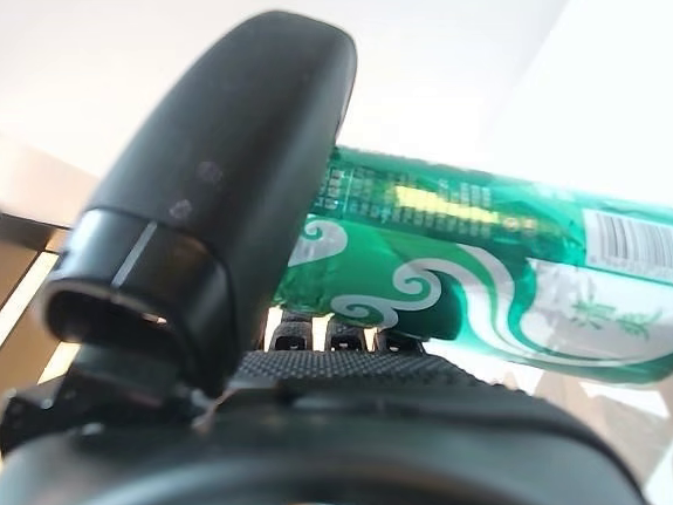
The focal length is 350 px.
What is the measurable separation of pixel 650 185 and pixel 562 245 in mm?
60

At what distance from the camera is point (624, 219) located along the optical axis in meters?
0.117

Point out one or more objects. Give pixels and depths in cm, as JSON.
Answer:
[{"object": "can", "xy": [512, 279], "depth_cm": 11.4}]

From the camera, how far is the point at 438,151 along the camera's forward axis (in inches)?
13.63

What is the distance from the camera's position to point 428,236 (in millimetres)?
108

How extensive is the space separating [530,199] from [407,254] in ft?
0.139

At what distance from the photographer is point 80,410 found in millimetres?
46

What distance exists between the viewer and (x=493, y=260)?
0.366 ft

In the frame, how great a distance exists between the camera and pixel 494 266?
4.42 inches

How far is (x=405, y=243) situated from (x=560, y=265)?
4.6 centimetres

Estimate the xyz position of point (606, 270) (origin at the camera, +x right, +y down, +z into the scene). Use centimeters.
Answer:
(7.9, 0.5, 11.4)

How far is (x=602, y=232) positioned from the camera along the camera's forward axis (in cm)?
11.5

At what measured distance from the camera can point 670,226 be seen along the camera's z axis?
117 mm

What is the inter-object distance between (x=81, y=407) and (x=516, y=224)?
11.5 centimetres

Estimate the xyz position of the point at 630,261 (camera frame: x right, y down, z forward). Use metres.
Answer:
(0.086, 0.003, 0.114)
